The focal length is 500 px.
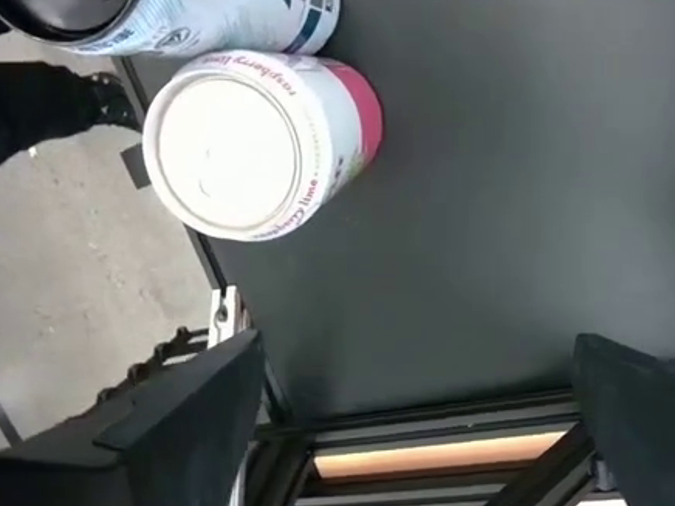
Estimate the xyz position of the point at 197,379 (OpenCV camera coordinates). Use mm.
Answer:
(-22, 20, 80)

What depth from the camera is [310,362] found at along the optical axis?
364 millimetres

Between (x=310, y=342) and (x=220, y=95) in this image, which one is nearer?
(x=220, y=95)

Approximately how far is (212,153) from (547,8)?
18.1 cm

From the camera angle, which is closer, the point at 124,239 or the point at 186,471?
the point at 186,471

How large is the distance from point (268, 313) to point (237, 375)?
0.894ft

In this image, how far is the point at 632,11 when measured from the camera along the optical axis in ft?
0.726

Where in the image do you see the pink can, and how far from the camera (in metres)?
(250, 141), 0.165 metres

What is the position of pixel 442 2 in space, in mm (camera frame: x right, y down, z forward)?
(54, -128, 256)

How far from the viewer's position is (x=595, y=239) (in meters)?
0.278

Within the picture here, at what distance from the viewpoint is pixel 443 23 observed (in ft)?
0.851

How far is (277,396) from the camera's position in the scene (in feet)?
1.241

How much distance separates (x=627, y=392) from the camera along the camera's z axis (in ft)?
0.273

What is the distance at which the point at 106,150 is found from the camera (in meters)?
1.303

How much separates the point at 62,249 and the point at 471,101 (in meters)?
1.464

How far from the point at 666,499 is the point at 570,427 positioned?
0.274 meters

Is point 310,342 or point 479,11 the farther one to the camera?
point 310,342

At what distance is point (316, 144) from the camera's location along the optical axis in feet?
0.548
